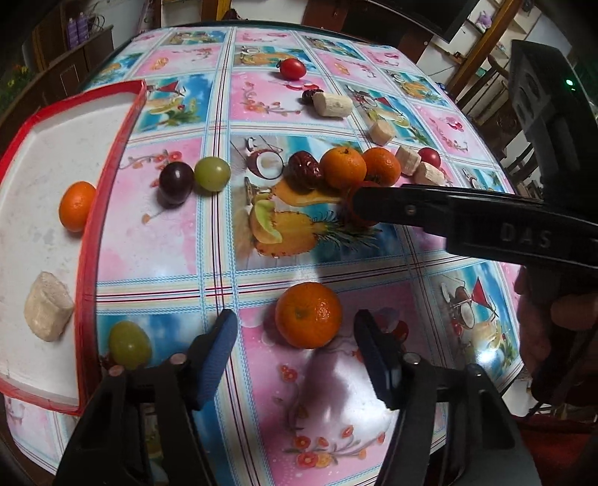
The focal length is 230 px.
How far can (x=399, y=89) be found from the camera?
317 millimetres

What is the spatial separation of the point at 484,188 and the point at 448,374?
0.333 metres

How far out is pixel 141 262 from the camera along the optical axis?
0.123 metres

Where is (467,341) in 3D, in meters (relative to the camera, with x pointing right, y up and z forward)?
(0.148, -0.077, 0.149)

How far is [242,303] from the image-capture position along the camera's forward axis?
0.426 ft

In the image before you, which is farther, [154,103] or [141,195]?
[154,103]

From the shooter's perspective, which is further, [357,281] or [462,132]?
[462,132]

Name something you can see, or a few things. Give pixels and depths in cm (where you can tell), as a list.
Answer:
- red-rimmed tray (88, 239)
- loose orange (308, 314): 10.7 cm
- counter (168, 232): 13.5 cm

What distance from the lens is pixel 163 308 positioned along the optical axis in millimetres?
117

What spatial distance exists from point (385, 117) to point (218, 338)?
1.010 ft

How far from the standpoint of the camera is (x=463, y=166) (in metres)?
0.260

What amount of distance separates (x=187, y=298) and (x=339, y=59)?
1.514 feet

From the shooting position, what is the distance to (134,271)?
0.120 m

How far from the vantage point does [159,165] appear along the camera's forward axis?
152mm

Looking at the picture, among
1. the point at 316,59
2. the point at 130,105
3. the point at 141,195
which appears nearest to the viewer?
the point at 141,195

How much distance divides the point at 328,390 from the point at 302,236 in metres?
0.101

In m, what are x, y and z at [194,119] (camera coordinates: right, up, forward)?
(-0.097, 0.126, 0.177)

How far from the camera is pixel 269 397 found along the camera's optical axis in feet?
0.366
